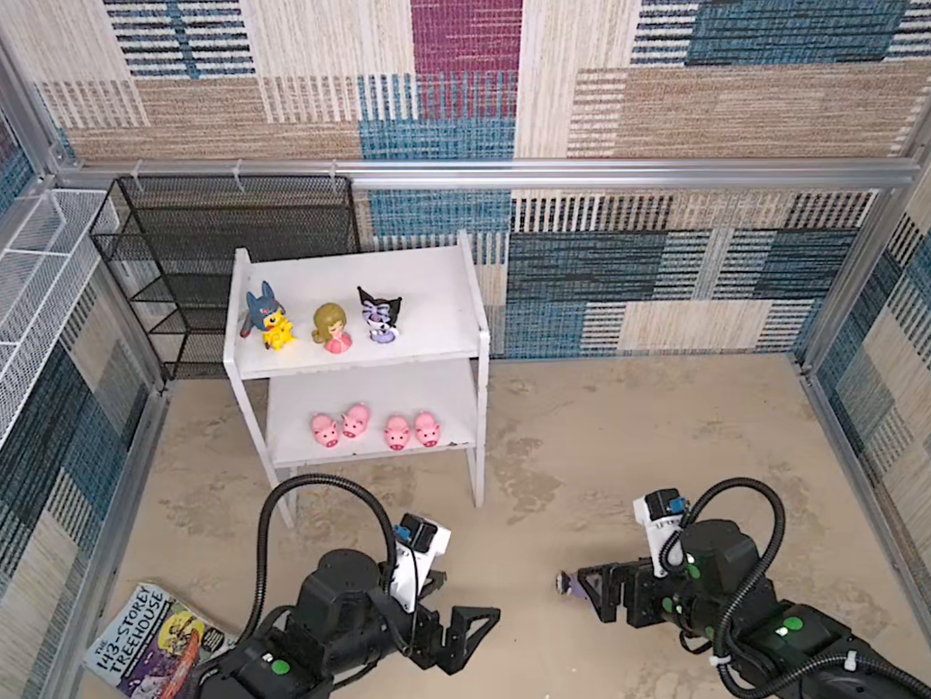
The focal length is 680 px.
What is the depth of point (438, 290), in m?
0.857
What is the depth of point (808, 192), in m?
1.027
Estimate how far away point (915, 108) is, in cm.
92.1
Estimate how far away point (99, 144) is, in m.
0.935
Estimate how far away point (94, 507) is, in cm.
106.0
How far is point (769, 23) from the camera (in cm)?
83.3
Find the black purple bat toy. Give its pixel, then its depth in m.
(380, 314), 0.746 m
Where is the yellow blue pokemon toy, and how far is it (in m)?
(266, 315), 0.750 m
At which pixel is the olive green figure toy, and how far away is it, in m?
(329, 318), 0.752 m
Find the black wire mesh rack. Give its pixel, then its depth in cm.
(174, 242), 106.4 cm
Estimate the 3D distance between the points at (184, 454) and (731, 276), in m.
0.959
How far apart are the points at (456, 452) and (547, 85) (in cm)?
49.3
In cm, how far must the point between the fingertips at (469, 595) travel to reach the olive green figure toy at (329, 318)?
34.9
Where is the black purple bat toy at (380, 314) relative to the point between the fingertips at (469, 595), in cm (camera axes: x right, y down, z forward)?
-9.8, -31.5, -3.3
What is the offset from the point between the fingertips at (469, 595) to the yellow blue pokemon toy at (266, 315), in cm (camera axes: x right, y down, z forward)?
-22.4, -31.5, -2.9
